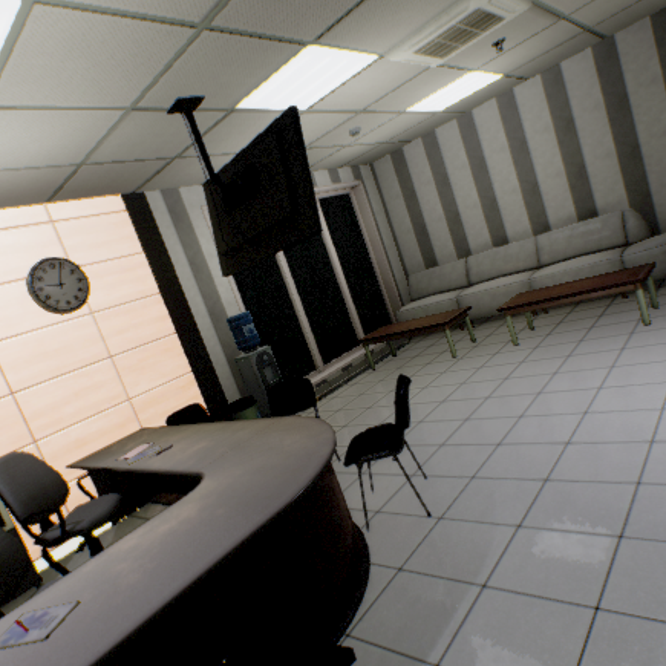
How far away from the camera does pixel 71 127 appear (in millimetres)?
3607

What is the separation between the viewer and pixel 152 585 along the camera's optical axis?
1.83 metres

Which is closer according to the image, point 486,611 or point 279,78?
point 486,611

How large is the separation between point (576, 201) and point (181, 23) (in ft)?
21.1

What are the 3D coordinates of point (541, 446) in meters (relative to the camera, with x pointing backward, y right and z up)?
(-3.54, 1.49, -0.83)

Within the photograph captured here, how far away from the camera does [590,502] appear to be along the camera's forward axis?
273 cm

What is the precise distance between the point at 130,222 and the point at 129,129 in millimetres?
1839

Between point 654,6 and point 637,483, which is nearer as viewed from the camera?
point 637,483

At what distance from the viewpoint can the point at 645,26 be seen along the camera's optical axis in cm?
650

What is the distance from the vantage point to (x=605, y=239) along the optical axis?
7250 mm

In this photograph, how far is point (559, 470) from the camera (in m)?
3.15

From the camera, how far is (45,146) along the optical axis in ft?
12.2

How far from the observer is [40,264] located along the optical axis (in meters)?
4.77

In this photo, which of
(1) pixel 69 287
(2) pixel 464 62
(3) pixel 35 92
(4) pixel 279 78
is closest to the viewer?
(3) pixel 35 92

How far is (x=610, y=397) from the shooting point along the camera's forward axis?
156 inches

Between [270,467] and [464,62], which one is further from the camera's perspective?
[464,62]

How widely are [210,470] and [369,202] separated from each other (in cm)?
718

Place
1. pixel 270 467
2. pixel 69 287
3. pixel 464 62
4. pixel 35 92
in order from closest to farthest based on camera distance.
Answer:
pixel 270 467 < pixel 35 92 < pixel 69 287 < pixel 464 62

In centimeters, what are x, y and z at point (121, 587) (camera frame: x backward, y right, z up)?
(-190, -86, -103)

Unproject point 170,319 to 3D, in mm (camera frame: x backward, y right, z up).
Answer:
(-5804, -1949, 145)

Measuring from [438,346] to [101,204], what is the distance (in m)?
5.11

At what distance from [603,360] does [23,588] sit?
217 inches

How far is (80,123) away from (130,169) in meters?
1.33
